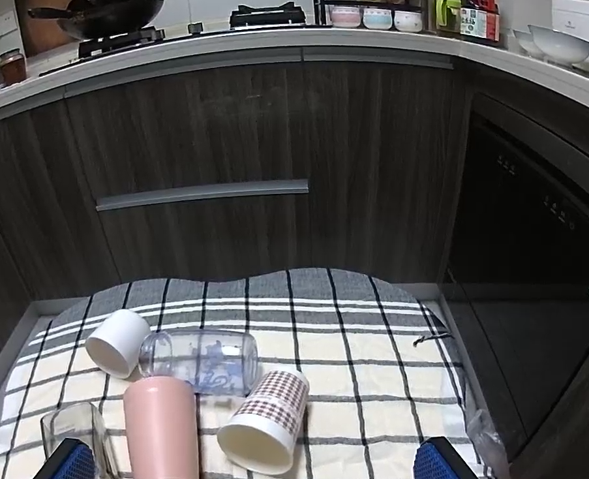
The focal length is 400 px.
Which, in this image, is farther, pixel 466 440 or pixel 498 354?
pixel 498 354

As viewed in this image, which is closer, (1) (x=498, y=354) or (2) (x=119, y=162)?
(1) (x=498, y=354)

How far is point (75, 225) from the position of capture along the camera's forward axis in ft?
3.571

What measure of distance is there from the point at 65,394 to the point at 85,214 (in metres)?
0.782

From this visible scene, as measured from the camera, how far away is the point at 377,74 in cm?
90.9

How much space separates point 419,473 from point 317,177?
3.228 feet

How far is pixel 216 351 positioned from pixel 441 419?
258mm

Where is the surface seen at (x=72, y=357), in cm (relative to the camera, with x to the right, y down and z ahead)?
(-30.6, 15.2, 47.3)

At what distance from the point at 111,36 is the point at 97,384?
3.557 feet

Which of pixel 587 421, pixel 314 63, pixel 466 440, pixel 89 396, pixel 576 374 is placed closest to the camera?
pixel 466 440

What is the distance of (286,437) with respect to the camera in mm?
316

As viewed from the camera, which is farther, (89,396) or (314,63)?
(314,63)

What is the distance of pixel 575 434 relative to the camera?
47.7 cm

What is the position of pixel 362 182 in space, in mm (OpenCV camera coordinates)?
(181, -157, 1063)

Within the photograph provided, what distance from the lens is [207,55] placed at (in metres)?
0.873

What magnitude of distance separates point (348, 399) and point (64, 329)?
427 mm

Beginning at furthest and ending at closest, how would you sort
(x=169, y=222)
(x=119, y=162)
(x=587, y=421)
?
1. (x=169, y=222)
2. (x=119, y=162)
3. (x=587, y=421)

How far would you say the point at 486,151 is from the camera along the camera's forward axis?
0.847 metres

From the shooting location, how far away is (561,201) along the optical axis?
568 mm

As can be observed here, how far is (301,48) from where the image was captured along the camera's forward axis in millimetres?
875

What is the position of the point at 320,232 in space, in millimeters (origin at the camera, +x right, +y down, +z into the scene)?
(74, -20, 1141)

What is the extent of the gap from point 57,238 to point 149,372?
930 mm

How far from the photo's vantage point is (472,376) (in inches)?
36.95
